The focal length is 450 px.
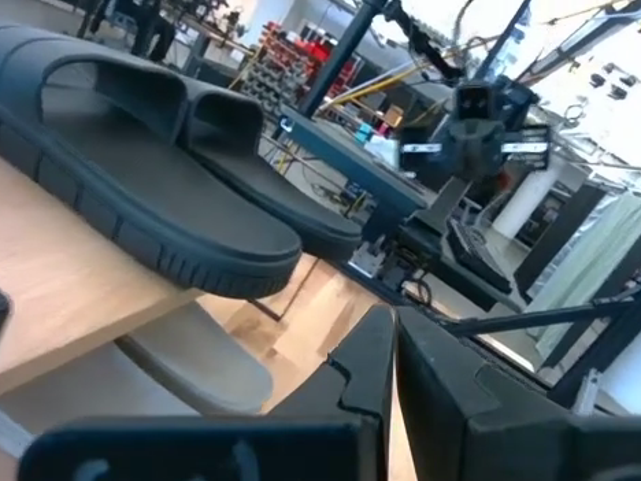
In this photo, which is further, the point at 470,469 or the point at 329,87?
the point at 329,87

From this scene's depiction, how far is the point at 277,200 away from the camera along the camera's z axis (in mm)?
297

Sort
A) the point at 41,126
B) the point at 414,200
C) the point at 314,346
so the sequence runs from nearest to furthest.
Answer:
the point at 41,126 < the point at 314,346 < the point at 414,200

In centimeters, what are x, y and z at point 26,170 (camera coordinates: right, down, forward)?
(-15.0, -3.6, 23.7)

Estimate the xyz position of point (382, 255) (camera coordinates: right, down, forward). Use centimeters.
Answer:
(11.3, 2.7, 79.4)

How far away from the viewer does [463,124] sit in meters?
0.53

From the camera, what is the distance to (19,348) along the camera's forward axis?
0.15 m

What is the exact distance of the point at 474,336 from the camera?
747 mm

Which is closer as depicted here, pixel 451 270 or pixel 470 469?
pixel 470 469

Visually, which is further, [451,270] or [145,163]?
[451,270]

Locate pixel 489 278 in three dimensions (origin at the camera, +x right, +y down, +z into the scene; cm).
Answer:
(37.3, 8.4, 94.9)

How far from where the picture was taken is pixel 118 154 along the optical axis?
247 mm

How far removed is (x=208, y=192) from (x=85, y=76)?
12.7 centimetres

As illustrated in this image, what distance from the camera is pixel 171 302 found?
216mm

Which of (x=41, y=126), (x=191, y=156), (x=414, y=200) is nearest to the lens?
(x=41, y=126)

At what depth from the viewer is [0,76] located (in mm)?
242

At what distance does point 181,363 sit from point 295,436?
34.1 centimetres

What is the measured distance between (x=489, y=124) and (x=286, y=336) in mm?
342

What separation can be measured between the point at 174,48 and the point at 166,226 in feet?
10.97

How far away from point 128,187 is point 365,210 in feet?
2.44

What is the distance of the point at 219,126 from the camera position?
377mm

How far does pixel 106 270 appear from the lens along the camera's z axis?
0.20 meters

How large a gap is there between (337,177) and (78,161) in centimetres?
78.0
